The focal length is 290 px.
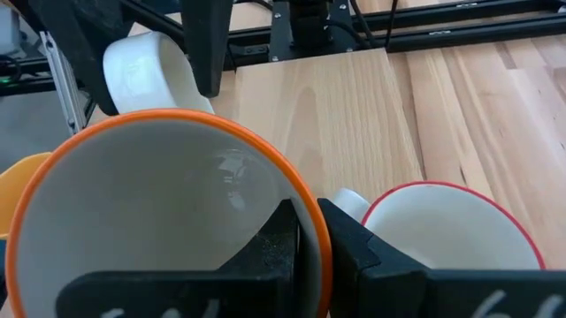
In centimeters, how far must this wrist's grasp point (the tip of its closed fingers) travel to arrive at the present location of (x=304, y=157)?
20.4

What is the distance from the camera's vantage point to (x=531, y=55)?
14.84 inches

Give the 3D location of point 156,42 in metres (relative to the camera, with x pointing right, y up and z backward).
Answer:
(-0.036, 0.034, -0.083)

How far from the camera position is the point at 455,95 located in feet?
1.19

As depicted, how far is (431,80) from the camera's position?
1.253 ft

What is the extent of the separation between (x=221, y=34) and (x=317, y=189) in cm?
22.4

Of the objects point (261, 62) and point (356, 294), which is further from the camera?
point (261, 62)

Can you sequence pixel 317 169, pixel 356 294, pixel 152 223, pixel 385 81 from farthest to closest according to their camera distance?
pixel 385 81
pixel 317 169
pixel 152 223
pixel 356 294

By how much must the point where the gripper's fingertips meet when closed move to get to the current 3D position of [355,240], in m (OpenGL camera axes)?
(0.008, -0.002, 0.038)

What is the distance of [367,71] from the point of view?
0.35 m

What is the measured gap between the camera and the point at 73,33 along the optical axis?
3.08 inches

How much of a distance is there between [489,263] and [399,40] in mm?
352

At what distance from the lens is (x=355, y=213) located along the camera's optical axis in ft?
0.55

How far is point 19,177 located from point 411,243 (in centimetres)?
37.4

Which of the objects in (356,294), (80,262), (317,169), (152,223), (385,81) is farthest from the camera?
(385,81)

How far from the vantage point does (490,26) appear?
396 millimetres

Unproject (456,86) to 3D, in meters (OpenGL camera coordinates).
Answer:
(0.231, 0.097, -0.371)

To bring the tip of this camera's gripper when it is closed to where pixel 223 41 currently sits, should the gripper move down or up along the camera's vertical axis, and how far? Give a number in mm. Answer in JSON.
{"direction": "up", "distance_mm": 56}

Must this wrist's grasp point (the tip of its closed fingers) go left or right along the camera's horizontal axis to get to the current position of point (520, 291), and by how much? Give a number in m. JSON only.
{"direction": "right", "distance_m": 0.019}

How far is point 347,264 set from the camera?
68 millimetres

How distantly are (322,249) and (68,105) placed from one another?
1.634 ft

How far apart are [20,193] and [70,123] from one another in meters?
0.18

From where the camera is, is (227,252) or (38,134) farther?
(38,134)

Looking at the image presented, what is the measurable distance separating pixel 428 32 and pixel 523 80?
13.4cm

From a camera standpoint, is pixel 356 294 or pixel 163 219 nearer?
pixel 356 294

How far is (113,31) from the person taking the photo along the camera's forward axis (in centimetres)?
9.1

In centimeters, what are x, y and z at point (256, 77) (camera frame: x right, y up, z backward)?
(-3.0, 11.1, -37.9)
